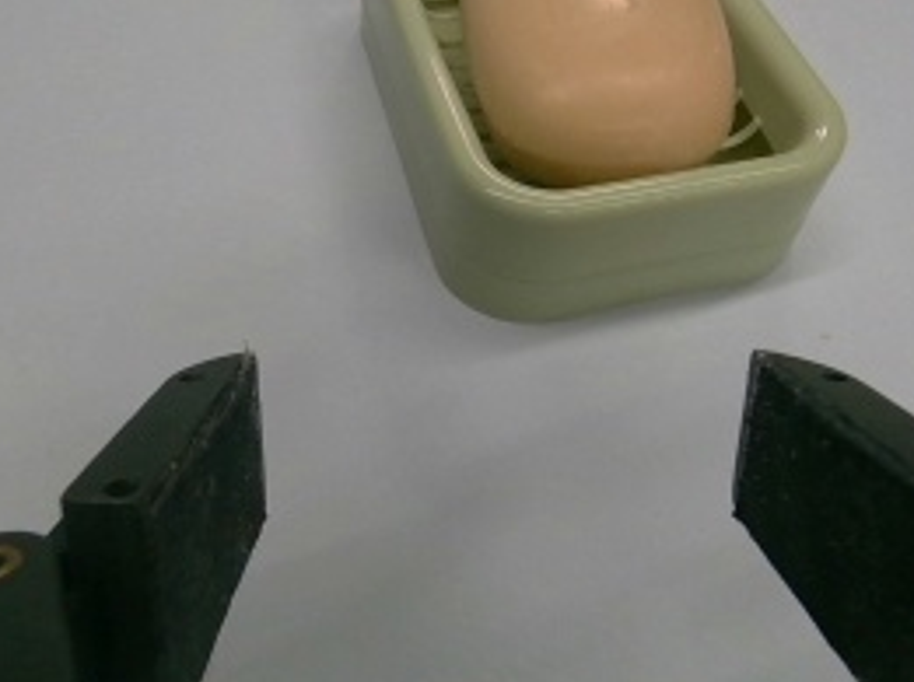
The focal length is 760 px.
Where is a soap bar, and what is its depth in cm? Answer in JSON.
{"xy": [597, 47], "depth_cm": 15.2}
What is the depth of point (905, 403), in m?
0.16
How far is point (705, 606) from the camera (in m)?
0.14
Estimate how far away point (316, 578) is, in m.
0.14
